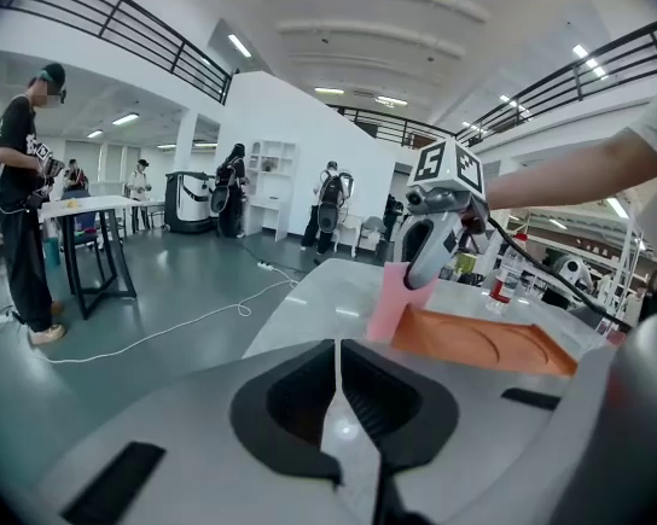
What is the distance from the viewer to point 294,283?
195.2cm

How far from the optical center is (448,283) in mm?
571

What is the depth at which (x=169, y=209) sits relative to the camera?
2.475 meters

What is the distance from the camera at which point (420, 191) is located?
0.733 ft

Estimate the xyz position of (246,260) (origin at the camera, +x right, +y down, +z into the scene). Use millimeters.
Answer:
(-1057, -25, 2272)

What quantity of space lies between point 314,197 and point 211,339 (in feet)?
10.053

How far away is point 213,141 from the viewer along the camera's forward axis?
15.625 feet

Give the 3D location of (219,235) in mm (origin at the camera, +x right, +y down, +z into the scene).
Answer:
(-1934, -453, 2958)

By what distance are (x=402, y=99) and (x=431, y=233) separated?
8.751m

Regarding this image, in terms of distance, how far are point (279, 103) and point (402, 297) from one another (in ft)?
14.095

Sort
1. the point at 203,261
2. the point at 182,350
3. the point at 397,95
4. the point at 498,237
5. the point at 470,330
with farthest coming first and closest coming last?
the point at 397,95 > the point at 498,237 > the point at 203,261 > the point at 182,350 > the point at 470,330

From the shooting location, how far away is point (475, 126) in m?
3.254

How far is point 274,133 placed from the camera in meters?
3.070

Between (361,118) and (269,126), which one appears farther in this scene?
(361,118)

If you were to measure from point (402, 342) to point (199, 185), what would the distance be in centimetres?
356.8

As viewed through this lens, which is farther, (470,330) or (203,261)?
(203,261)

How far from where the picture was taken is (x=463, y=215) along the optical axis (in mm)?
196

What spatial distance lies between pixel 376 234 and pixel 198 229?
310.6 cm

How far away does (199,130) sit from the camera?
3686mm

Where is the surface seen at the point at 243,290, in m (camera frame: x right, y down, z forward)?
(-0.794, 0.264, 1.626)

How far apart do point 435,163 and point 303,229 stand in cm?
360.1

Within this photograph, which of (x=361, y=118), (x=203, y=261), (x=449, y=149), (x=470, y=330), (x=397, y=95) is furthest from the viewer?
(x=397, y=95)

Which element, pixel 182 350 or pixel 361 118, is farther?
pixel 361 118
